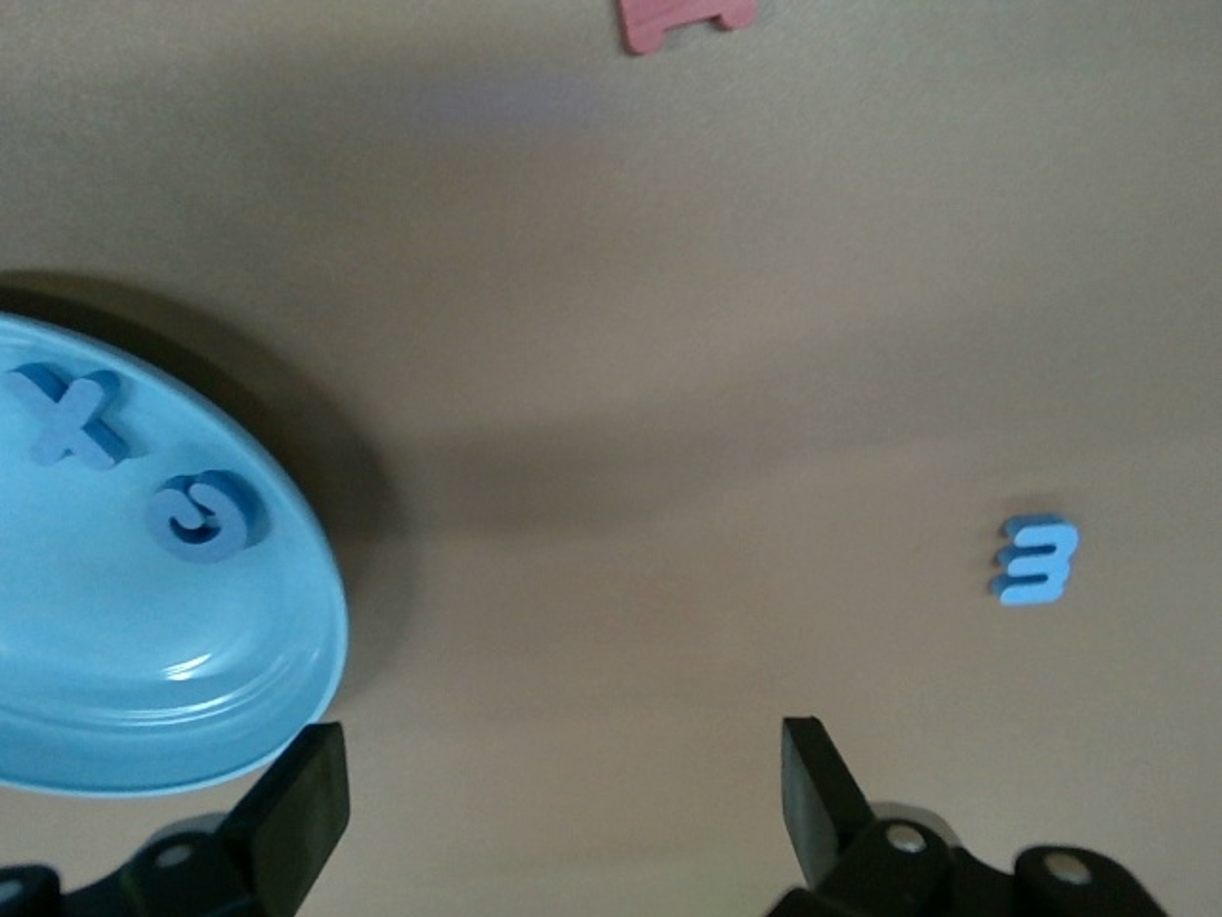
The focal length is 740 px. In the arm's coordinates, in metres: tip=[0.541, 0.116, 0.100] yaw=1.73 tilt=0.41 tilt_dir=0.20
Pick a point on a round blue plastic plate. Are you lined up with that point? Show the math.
Round blue plastic plate: at (167, 658)
Going straight down, the gripper lands at: (574, 483)
Error right in the image ≈ -0.156 m
Error up in the image ≈ -0.069 m
Image right, in the arm's axes = (cos(yaw), sin(yaw)) = (cos(1.73), sin(1.73)) = (-0.159, 0.987)
Image up, in the arm's axes = (-sin(yaw), cos(yaw)) = (-0.987, -0.159)
Move = error right × image right + error up × image up = -0.156 × (-0.159, 0.987) + (-0.069) × (-0.987, -0.159) = (0.093, -0.143) m
Target = tip + move = (0.541, 0.116) + (0.093, -0.143) = (0.634, -0.027) m
Distance to move = √(0.093² + (-0.143)²) = 0.171 m
Lined up (within 0.02 m)? 0.171 ≥ 0.02, so no
